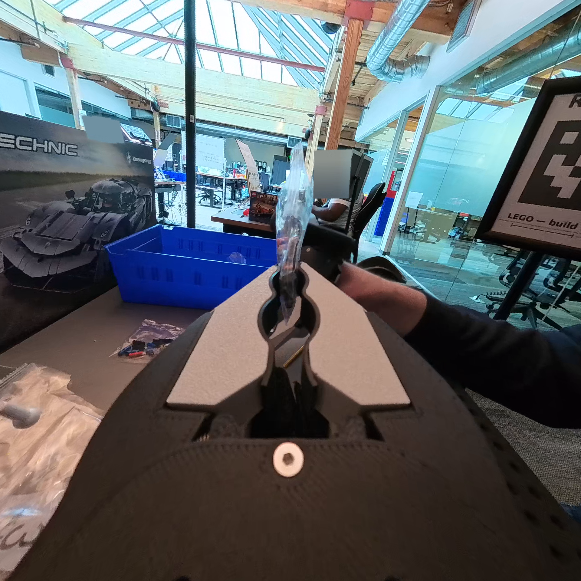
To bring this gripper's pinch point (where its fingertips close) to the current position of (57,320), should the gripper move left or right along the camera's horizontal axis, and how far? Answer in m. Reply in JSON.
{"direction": "left", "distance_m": 0.352}

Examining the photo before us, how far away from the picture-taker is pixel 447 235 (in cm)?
407.0

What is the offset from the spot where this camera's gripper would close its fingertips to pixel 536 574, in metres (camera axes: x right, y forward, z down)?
(0.039, -0.113, 0.061)

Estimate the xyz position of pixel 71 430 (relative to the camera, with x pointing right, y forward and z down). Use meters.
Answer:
(-0.198, 0.220, 0.127)

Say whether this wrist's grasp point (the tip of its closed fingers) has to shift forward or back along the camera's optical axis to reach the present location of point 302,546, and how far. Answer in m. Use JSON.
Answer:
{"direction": "back", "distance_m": 0.113}

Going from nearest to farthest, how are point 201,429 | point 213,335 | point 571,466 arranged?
1. point 201,429
2. point 213,335
3. point 571,466

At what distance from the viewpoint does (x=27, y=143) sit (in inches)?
11.32

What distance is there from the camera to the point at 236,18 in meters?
4.66

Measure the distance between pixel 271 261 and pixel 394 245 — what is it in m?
4.19

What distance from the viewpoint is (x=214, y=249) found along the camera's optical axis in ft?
1.95

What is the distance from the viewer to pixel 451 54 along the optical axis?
3086mm

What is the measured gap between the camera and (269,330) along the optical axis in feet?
0.35

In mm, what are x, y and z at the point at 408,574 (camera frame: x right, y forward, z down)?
(18, 36, 43)

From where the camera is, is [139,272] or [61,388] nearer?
[61,388]

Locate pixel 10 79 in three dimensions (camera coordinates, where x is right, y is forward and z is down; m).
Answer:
(-5.534, 4.822, -4.169)

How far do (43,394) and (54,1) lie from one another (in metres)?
7.97

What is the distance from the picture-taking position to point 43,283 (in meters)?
0.34

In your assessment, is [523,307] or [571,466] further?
[523,307]

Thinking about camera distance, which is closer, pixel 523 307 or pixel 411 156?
pixel 523 307

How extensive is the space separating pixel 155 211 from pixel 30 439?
1.636 feet

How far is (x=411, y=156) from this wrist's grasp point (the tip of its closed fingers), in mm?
4518

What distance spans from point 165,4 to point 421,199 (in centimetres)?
604.8

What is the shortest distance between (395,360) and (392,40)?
422.9cm

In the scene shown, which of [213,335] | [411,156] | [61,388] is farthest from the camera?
[411,156]

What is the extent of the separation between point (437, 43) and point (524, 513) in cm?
498.6

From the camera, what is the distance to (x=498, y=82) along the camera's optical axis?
299.6 centimetres

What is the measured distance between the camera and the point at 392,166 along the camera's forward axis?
4.66 metres
